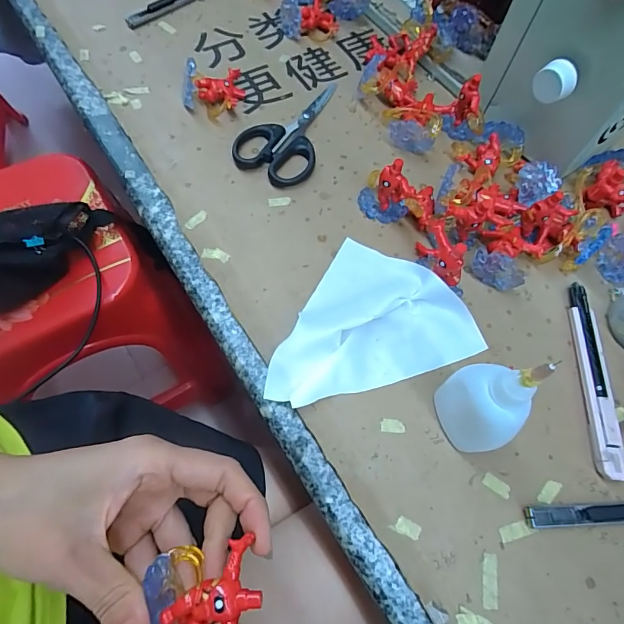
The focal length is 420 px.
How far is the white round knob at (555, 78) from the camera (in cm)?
29.4
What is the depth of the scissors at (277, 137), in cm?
35.4
